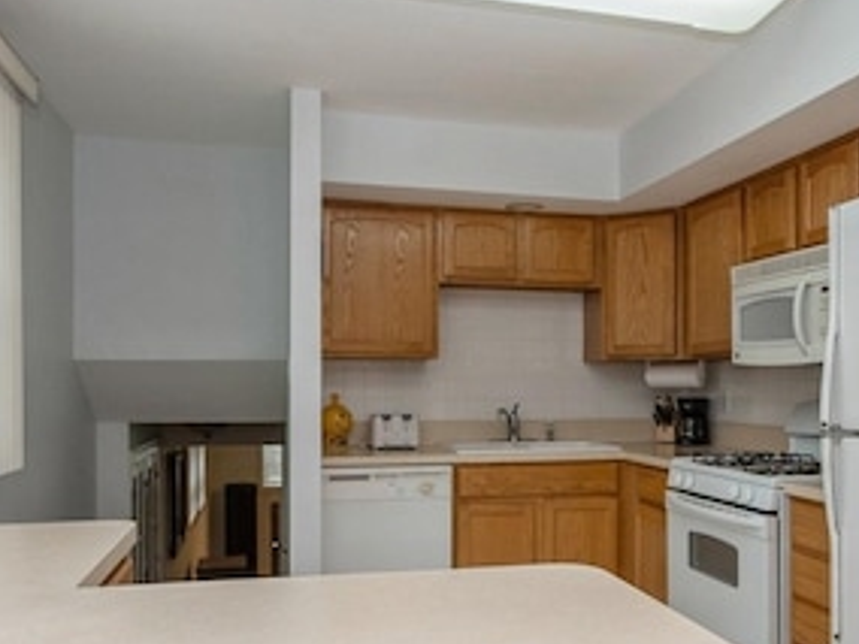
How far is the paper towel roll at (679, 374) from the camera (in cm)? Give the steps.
Edges: (643, 376), (706, 375)
True span ≈ 31.5 cm
Span in pixels = √((706 - 643)² + (376 - 375)²) = 63 px
Focal length ≈ 910 px
Distance = focal length × true span / span in pixels = 910 × 31.5 / 63 = 455.0 cm
